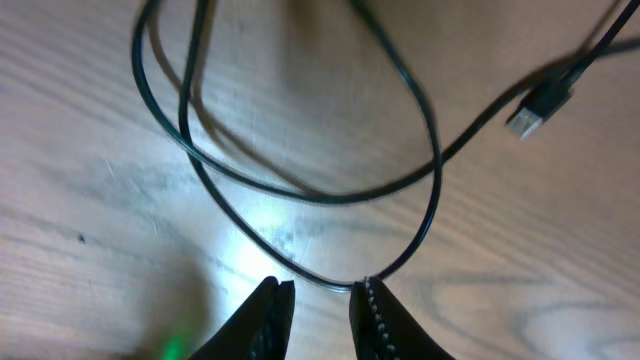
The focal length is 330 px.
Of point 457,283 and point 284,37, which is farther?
point 457,283

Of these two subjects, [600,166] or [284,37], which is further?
[600,166]

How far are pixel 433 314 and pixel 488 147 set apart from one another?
134 mm

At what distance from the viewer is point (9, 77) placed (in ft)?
0.489

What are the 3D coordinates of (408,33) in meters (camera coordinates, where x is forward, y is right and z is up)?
(0.161, 0.043, 0.073)

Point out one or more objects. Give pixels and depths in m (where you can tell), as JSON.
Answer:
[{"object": "black cord", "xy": [434, 171]}, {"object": "plug", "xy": [541, 105], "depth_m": 0.180}]

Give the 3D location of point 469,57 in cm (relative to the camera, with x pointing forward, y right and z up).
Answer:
(17.0, 7.7, 6.5)

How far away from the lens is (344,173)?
0.619ft

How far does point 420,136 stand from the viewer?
0.185 m

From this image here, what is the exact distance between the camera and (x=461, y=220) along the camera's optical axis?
212 mm

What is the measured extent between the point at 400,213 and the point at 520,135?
0.084 metres

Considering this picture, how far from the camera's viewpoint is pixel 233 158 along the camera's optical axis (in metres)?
0.178

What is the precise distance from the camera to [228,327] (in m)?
0.064

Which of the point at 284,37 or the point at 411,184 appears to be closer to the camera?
the point at 284,37

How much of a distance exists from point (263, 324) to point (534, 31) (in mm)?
191

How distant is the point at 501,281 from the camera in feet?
0.787

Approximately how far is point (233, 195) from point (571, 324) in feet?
0.971

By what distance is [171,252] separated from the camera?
0.646ft
